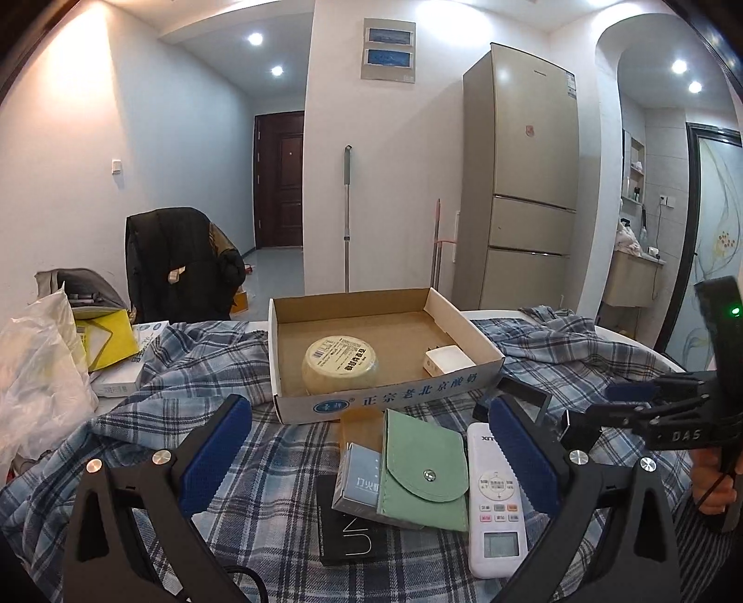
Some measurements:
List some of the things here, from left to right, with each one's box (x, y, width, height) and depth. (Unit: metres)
1. black jacket: [125, 208, 120, 115], 1.130 m
2. cardboard box tray: [269, 289, 234, 134], 0.403 m
3. round packaged food container: [302, 335, 76, 60], 0.246 m
4. black box: [315, 475, 77, 91], 0.132 m
5. small white box: [332, 443, 90, 86], 0.142 m
6. green pouch: [377, 410, 92, 122], 0.165 m
7. small white box: [424, 345, 51, 32], 0.302 m
8. beige refrigerator: [452, 44, 127, 266], 1.109 m
9. white remote control: [467, 422, 61, 157], 0.165 m
10. black box: [558, 409, 44, 44], 0.191 m

